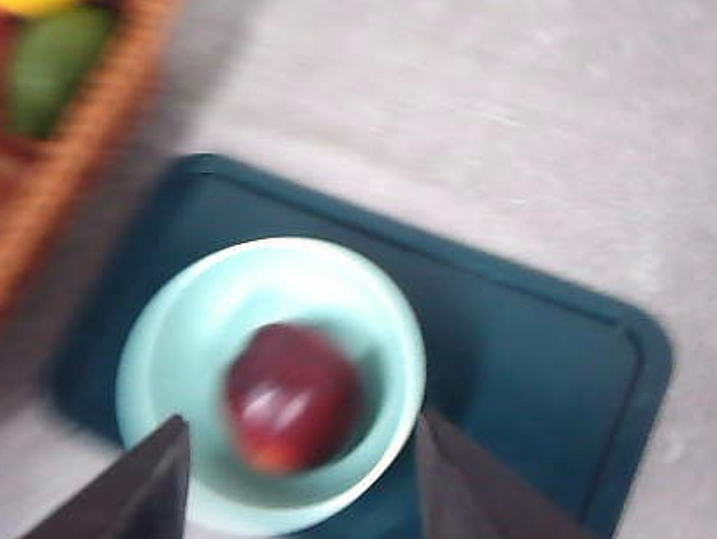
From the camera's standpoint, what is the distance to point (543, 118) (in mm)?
415

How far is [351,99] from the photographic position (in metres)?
0.435

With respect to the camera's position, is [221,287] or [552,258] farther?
[552,258]

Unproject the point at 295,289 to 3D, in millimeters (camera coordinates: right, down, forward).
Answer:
(-29, 9, 367)

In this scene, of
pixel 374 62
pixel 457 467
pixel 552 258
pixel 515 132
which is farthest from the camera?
pixel 374 62

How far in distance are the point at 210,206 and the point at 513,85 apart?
6.80 inches

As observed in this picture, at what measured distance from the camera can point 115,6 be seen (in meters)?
0.414

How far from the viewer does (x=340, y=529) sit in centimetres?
35.1

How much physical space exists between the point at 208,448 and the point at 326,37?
241 millimetres

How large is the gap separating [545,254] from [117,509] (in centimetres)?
32.1

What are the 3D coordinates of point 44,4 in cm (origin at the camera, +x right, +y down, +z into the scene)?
(-16.1, -13.7, 39.7)

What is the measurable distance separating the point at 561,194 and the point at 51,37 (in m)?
0.268

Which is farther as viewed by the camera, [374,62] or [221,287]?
[374,62]

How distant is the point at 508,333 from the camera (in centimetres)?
37.3

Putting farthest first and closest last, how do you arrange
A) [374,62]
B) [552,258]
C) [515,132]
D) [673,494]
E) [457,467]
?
[374,62] → [515,132] → [552,258] → [673,494] → [457,467]

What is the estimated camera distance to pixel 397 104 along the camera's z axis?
1.410 ft

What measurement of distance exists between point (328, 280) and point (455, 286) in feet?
0.217

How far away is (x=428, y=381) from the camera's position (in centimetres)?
37.0

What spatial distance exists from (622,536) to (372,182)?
19.9 centimetres

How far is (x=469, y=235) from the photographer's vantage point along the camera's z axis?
396mm

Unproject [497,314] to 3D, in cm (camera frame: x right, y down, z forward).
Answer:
(6.5, 2.1, 37.7)

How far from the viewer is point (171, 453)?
0.349 feet

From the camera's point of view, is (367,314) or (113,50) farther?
(113,50)
